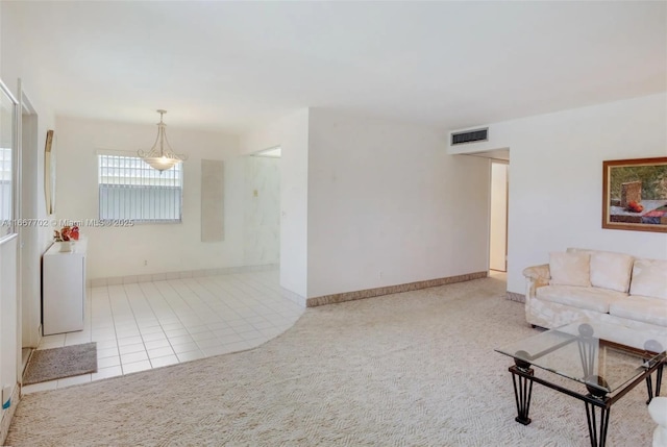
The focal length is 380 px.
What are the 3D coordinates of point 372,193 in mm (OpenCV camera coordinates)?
(563, -435, 5449)

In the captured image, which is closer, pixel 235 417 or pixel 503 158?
pixel 235 417

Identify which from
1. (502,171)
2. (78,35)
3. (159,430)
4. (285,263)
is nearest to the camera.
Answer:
(159,430)

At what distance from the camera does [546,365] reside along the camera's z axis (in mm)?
2410

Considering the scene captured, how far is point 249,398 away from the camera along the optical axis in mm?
2633

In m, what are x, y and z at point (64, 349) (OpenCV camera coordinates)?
(-2.46, 1.15, 3.45)

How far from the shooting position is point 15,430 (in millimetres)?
2225

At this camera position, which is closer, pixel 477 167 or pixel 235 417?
pixel 235 417

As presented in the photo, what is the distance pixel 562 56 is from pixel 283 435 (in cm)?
345

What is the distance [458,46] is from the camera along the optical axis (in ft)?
9.33

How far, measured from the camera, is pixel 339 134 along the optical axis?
16.7ft

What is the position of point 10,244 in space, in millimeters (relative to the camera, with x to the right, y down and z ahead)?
(-2013, 130, 2361)

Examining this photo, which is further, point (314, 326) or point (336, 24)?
point (314, 326)

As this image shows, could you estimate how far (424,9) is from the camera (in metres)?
2.32

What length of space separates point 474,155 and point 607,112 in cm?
224

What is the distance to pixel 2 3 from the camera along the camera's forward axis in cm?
222

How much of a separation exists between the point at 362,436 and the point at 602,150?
4281 millimetres

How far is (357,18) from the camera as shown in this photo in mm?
2424

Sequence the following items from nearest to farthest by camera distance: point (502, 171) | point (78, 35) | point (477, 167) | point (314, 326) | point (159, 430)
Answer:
1. point (159, 430)
2. point (78, 35)
3. point (314, 326)
4. point (477, 167)
5. point (502, 171)

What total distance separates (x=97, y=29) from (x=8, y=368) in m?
2.30

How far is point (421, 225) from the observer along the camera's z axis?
19.6 ft

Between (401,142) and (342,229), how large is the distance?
1678 millimetres

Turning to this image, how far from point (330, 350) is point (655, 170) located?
3887 mm
